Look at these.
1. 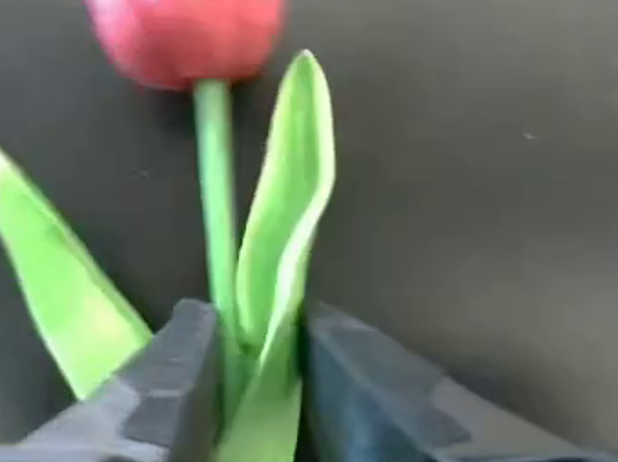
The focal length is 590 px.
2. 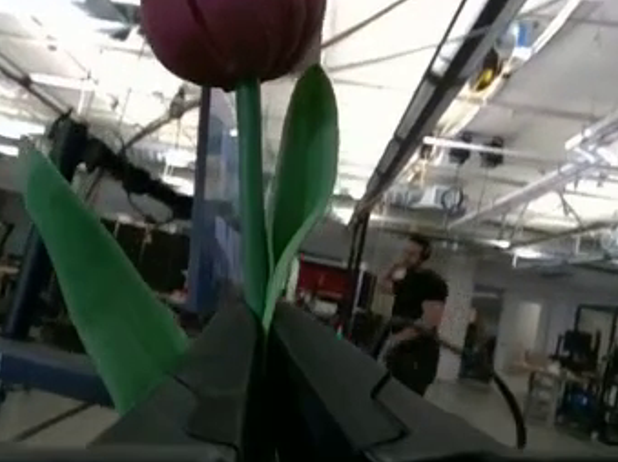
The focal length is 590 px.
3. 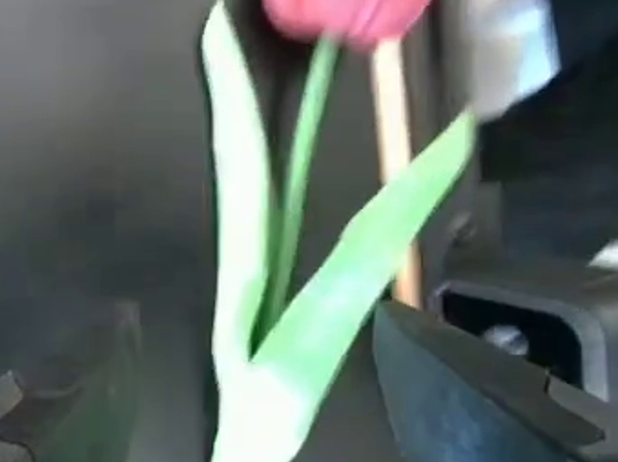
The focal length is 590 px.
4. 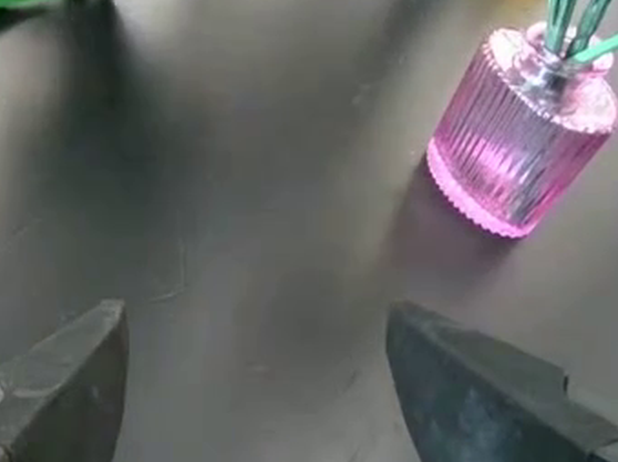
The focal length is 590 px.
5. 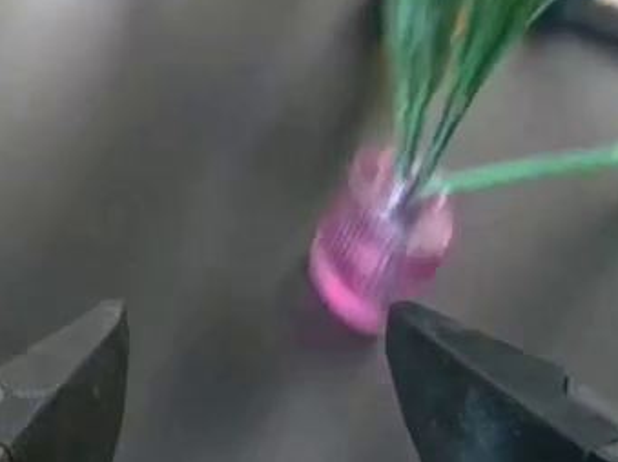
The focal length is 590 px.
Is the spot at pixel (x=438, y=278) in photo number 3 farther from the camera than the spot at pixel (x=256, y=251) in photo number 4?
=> No
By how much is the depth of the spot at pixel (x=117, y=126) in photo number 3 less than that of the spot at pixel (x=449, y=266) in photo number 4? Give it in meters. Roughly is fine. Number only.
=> 0.15
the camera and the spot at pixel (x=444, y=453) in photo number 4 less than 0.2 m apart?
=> Yes
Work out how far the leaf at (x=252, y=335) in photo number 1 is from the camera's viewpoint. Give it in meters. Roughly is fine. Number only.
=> 0.10
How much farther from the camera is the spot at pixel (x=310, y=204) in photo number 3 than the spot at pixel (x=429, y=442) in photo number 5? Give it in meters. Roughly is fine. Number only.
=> 0.04
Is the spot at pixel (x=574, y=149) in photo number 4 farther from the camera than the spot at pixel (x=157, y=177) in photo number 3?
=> Yes
